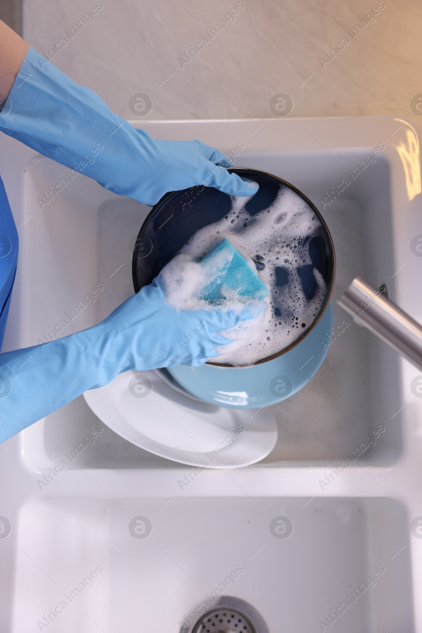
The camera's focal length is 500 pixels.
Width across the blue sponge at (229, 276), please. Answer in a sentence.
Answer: It measures about 5.9 cm.
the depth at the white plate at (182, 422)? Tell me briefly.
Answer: About 59.4 cm from the camera.
